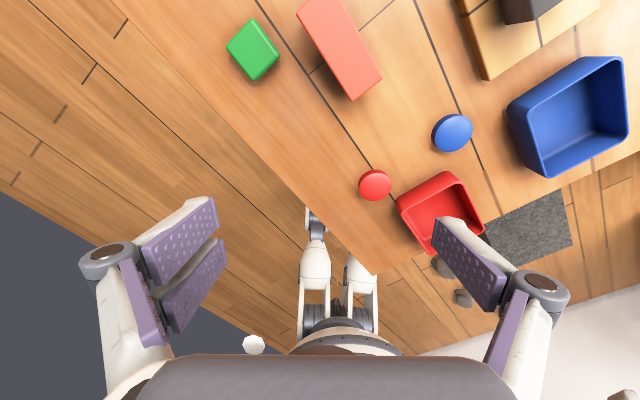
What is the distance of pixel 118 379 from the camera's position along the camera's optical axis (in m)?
0.046

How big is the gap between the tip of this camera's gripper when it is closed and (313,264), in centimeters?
60.8

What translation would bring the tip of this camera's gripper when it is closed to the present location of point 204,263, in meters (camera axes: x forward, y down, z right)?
(-0.016, 0.014, -0.061)

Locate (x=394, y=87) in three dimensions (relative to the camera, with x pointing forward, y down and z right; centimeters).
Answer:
(25.7, -12.6, 8.4)

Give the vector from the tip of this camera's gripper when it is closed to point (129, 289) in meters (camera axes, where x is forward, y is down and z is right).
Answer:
(-0.069, 0.006, -0.055)

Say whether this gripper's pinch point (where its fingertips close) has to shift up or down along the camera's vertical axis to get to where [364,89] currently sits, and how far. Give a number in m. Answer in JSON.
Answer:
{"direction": "up", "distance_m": 0.121}

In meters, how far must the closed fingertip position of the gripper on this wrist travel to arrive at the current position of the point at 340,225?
0.232

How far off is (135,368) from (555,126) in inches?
16.44

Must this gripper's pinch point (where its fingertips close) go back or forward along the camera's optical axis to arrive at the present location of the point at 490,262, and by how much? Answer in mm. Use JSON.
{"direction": "back", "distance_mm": 42}

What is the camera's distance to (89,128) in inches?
40.99

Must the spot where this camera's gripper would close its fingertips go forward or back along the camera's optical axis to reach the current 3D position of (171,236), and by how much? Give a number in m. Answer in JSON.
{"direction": "back", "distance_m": 0.041}

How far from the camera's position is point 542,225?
3.633 feet

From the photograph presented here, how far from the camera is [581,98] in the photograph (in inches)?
10.31

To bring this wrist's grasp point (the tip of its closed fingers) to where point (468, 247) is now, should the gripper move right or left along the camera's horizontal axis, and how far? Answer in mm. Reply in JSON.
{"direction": "right", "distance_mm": 61}

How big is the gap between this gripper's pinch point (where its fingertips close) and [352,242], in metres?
0.259

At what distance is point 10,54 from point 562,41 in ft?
5.388

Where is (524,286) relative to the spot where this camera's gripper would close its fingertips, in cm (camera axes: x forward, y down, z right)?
(-5.5, 1.1, 6.5)

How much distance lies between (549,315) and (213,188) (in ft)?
4.291

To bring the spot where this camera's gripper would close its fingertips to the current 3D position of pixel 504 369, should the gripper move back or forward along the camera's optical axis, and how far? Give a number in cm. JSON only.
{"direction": "back", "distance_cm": 7.7}

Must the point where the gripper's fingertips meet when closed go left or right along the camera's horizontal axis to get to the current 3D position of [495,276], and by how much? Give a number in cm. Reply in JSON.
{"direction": "right", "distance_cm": 6.1}
